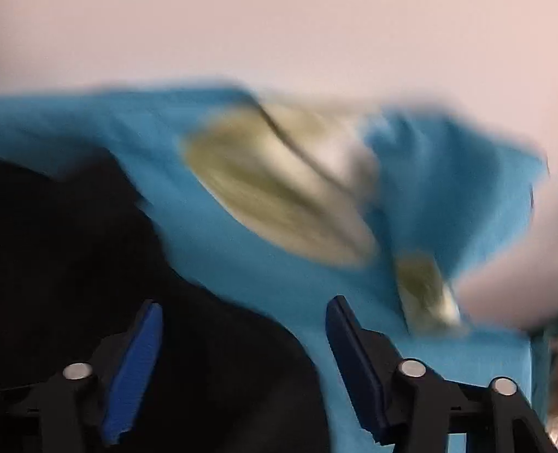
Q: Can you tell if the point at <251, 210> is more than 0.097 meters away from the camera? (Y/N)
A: Y
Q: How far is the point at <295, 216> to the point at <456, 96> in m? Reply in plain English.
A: The straight-line distance between the point at <295, 216> and the point at <456, 96> is 0.105 meters.
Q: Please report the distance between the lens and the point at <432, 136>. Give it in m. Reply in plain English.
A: The camera sees the point at <432, 136> at a depth of 0.148 meters.
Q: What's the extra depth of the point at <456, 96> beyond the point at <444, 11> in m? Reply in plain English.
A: With the point at <444, 11> set to zero depth, the point at <456, 96> sits at 0.031 meters.
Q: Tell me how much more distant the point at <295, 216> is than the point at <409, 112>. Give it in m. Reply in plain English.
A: How much farther the point at <295, 216> is than the point at <409, 112> from the camera: 0.036 meters.
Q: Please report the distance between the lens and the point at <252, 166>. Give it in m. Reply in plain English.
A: The point at <252, 166> lies at roughly 0.169 meters from the camera.
